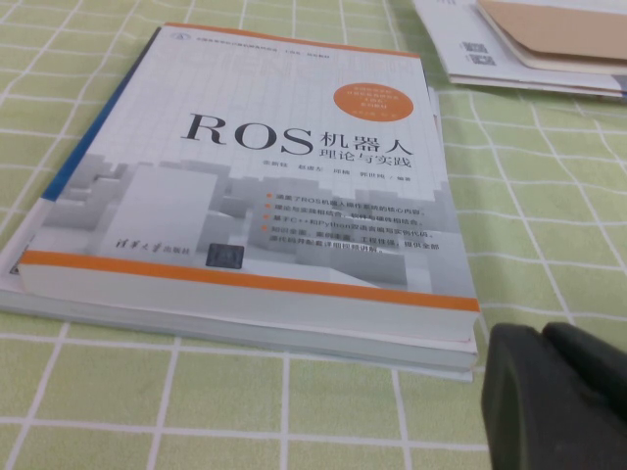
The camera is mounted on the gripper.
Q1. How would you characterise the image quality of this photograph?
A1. The image is evenly lit but slightly soft, with the small print difficult to read.

Q2. Please report the distance between the lens and the book at column 284, row 177.
A2. I'd estimate 300 mm.

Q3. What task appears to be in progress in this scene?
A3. No definite task is evident, although the gripper may be about to approach the stacked books.

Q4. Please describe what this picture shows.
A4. The picture shows a white paperback with an orange stripe and the title "ROS" followed by Chinese characters, resting on another book on a green surface with a white grid pattern, with papers in the background and a dark object in the lower right corner.

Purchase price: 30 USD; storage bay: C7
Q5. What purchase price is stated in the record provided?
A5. 30 USD

